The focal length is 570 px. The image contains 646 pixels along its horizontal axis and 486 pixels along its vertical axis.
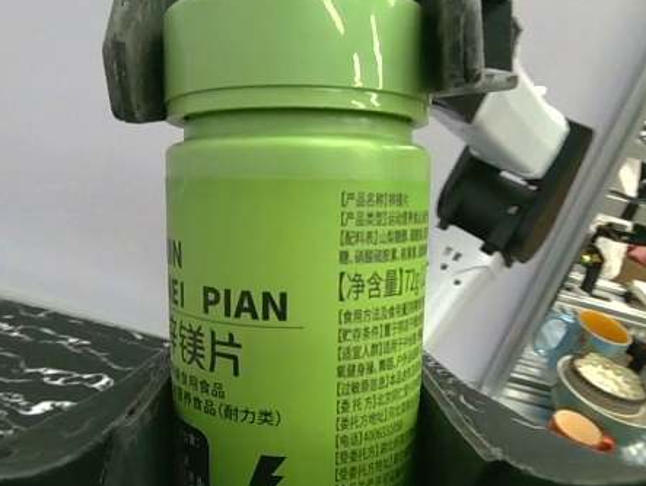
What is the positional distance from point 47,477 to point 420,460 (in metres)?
0.074

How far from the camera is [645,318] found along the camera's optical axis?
4.046ft

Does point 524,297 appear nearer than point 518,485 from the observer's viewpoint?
No

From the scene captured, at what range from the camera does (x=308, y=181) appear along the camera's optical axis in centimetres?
8.7

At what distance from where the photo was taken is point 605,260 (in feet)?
4.167

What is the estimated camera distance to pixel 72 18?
0.685m

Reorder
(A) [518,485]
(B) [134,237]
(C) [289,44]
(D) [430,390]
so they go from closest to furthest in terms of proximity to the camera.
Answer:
(A) [518,485] < (C) [289,44] < (D) [430,390] < (B) [134,237]

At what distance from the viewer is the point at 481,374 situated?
868 millimetres

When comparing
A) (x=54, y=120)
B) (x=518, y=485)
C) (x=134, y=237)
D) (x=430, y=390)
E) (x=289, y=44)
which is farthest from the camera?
(x=134, y=237)

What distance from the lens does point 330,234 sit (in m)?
0.089

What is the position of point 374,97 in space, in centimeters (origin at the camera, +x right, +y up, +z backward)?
(0.8, 2.3, -9.1)

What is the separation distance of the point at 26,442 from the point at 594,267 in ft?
4.335

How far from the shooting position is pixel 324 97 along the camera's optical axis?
3.45 inches

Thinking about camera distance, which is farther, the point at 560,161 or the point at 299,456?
the point at 560,161

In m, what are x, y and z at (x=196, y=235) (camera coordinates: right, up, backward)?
(-0.021, 0.001, -0.093)

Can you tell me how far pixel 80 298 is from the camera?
0.832 metres

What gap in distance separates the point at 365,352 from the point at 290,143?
35mm

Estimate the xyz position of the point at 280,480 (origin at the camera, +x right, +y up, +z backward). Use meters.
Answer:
(-0.007, -0.039, -0.092)

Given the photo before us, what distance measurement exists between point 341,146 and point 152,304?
80.2 centimetres

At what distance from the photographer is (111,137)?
0.742 meters

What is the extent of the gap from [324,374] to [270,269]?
0.062ft

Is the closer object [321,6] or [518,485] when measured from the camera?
[518,485]

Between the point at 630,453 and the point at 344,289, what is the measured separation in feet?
2.798
